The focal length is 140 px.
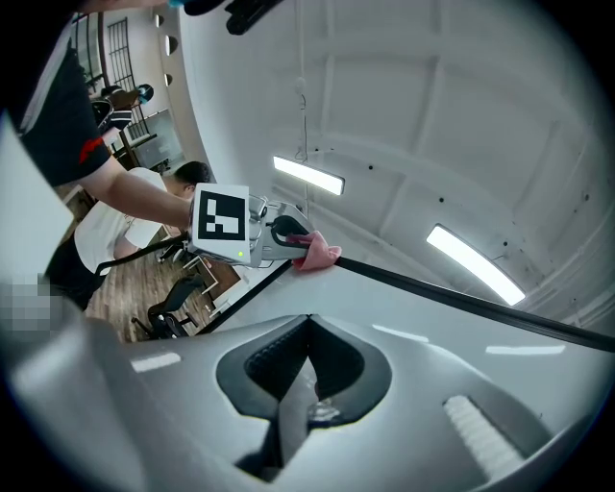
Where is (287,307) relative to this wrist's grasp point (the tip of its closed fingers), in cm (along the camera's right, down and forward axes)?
(-2.2, 3.9, 9.7)

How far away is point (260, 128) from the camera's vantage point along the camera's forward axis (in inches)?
96.03

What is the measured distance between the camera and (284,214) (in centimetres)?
22.8

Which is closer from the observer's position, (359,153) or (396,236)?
(359,153)

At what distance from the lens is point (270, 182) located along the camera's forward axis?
11.372ft

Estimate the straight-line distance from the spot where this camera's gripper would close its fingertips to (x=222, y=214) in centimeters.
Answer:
12.7

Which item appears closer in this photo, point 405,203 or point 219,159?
point 405,203

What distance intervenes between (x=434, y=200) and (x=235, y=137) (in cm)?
345.0

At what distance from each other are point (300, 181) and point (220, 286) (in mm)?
4480

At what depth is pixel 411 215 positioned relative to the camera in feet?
5.766

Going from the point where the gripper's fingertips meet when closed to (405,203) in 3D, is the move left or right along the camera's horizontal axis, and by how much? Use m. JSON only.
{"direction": "right", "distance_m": 1.344}

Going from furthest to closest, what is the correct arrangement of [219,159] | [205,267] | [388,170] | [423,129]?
1. [205,267]
2. [219,159]
3. [388,170]
4. [423,129]

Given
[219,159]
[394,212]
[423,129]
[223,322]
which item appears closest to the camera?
[223,322]

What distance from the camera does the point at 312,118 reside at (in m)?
1.927

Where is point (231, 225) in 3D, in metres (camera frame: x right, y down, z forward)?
(-0.085, -0.022, 0.150)

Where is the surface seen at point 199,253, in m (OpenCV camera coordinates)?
(-0.115, 0.009, 0.134)

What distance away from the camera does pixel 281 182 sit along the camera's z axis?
10.736 feet

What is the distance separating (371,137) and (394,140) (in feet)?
1.028

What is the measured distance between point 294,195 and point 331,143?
138.4 centimetres

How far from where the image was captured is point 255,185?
3.252 m

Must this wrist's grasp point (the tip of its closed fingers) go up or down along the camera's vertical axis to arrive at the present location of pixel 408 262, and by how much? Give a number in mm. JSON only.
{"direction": "down", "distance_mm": 242}

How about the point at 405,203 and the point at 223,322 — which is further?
the point at 405,203

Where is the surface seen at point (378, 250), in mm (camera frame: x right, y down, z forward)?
(1249, 97, 2427)

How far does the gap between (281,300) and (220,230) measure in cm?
13.7

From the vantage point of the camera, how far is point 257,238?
0.191 m

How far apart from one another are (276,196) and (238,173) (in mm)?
1111

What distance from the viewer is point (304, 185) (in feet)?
9.319
